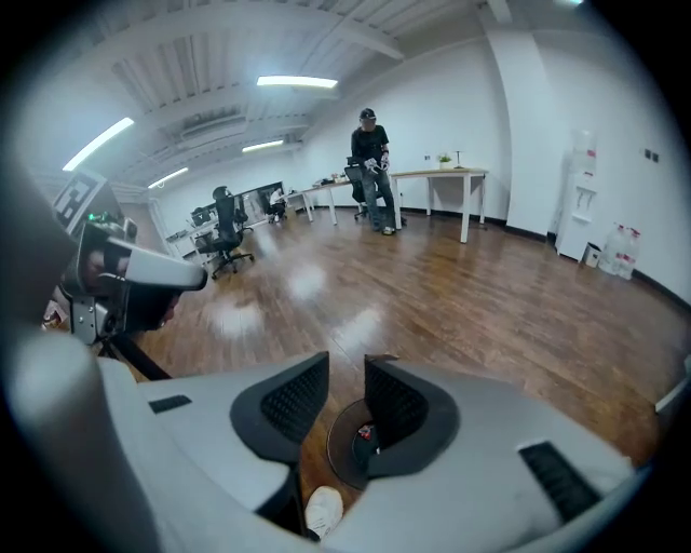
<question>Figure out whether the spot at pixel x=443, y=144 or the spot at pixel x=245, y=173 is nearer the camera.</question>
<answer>the spot at pixel x=443, y=144</answer>
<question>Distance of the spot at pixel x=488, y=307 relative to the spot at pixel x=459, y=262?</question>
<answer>~0.54 m</answer>
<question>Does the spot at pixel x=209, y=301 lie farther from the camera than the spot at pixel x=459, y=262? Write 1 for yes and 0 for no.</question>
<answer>1</answer>
